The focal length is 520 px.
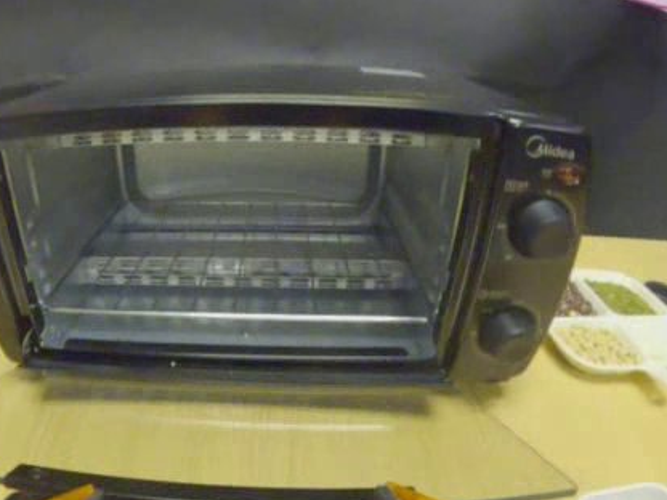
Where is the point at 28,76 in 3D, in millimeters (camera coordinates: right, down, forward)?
(-352, -253, 508)

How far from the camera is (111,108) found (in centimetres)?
22.4

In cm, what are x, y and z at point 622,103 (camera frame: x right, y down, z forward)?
(42.8, -25.0, 63.2)

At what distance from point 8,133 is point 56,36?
39.5 centimetres

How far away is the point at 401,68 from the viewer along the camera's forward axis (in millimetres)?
586

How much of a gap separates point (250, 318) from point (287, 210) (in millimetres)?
185

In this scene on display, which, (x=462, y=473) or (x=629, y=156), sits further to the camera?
(x=629, y=156)

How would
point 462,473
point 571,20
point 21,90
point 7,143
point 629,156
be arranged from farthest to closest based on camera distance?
point 629,156 → point 571,20 → point 21,90 → point 462,473 → point 7,143

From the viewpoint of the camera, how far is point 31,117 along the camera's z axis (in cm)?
21.9

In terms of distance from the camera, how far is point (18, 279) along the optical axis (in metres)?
0.260

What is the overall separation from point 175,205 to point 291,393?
0.251m

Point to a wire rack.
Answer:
[241, 274]

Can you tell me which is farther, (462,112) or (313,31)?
(313,31)

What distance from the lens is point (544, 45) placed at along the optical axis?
23.25 inches

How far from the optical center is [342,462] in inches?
10.34

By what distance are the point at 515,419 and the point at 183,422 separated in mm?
211

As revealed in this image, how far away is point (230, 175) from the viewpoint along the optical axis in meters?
0.478

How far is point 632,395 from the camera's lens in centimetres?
32.6
